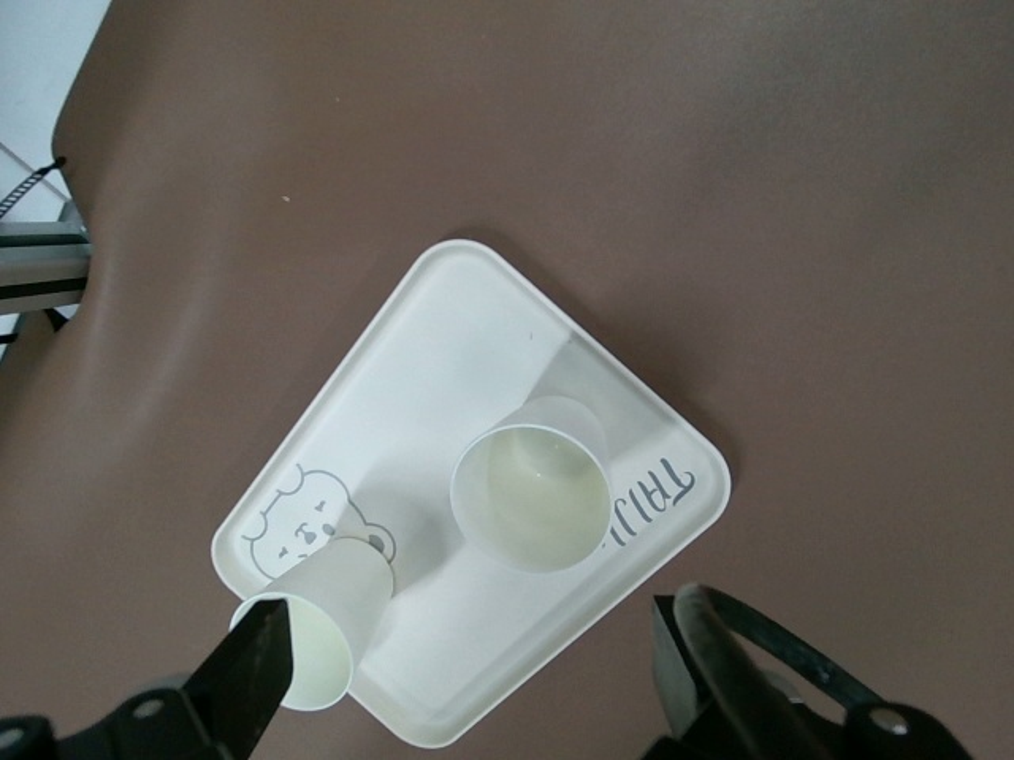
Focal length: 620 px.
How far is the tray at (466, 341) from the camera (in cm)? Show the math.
Physical size: about 21.9 cm
Edge pixels: (324, 387), (592, 622)
Size in the image = sqrt((592 - 324)^2 + (622 - 387)^2) = 356 px
Depth = focal length * physical size / size in the image = 620 * 21.9 / 356 = 38.1 cm
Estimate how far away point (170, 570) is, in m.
0.458
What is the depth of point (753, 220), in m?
0.308
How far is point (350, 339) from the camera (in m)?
0.375
